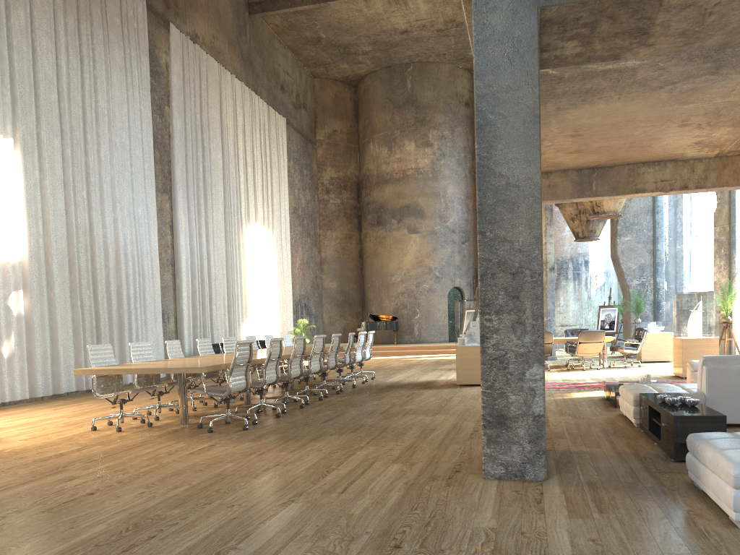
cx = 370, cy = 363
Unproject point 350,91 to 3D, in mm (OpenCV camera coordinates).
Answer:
(-829, -11768, 27481)

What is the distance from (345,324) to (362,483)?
75.8 feet

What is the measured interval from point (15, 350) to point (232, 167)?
32.5 ft

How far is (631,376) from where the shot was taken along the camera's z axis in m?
12.2

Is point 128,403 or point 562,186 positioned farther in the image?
point 562,186

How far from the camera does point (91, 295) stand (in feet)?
40.9

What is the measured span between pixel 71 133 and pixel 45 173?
1.23m

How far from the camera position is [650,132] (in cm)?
939

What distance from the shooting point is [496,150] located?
4448mm

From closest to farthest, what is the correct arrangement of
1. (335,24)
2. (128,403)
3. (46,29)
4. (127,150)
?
1. (128,403)
2. (46,29)
3. (127,150)
4. (335,24)

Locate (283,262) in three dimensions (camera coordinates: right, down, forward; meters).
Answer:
(-3.04, -3.54, 22.33)

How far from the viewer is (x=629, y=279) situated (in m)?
17.4

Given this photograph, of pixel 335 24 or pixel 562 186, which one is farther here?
pixel 335 24

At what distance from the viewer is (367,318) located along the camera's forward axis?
90.9 feet

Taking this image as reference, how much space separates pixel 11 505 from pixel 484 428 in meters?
3.32

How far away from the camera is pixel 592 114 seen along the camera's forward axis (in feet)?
27.8

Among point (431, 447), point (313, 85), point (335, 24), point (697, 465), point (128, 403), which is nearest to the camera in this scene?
point (697, 465)

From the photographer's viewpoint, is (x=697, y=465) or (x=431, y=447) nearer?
(x=697, y=465)

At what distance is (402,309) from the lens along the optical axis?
26.1 metres

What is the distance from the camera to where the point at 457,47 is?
79.0 ft

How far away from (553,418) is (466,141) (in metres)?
21.4

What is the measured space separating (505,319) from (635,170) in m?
8.37

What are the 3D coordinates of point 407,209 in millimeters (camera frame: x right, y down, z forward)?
(1539, -6252, 25754)
